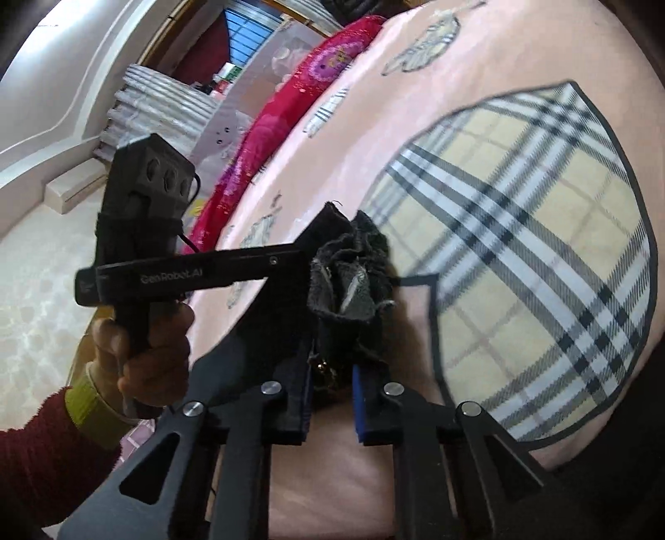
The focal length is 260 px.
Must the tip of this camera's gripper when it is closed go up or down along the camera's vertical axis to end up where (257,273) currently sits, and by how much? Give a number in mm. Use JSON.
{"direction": "up", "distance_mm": 37}

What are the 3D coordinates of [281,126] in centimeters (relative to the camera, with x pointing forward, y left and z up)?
(81.6, 17.6, 54.7)

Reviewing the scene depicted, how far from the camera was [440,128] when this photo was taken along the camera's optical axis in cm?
14.4

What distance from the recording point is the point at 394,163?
180 mm

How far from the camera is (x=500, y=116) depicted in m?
0.102

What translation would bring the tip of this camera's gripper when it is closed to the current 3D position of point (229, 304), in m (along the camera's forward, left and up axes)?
(0.338, 0.195, -0.022)

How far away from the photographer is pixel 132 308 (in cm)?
11.8

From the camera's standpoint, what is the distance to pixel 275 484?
149mm

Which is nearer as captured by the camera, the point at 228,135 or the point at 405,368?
the point at 405,368

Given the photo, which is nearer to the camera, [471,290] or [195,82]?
[471,290]

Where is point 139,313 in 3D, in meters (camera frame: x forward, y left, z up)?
(0.122, 0.115, -0.023)

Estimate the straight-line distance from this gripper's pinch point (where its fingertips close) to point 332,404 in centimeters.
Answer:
4.6

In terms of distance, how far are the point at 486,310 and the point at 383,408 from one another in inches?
2.29

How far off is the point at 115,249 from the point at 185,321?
6.7 cm

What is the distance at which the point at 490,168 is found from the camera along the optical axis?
0.338 feet

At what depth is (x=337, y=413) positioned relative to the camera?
0.451ft

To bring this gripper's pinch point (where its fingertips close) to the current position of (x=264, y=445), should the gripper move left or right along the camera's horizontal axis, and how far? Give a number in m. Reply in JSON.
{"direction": "left", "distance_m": 0.019}

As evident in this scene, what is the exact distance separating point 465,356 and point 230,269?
4.42 inches

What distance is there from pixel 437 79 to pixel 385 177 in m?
0.132

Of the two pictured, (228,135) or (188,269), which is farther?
(228,135)

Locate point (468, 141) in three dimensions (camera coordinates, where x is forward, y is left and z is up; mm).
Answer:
(120, -82, 79)

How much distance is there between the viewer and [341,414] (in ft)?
0.443

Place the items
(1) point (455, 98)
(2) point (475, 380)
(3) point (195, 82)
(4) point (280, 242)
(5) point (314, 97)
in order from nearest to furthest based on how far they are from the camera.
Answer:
(2) point (475, 380) → (1) point (455, 98) → (4) point (280, 242) → (5) point (314, 97) → (3) point (195, 82)

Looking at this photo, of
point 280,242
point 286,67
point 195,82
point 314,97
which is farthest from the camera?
point 195,82

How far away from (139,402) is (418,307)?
0.190 meters

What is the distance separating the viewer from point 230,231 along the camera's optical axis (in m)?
0.851

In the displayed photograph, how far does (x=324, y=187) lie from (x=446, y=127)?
7.18 inches
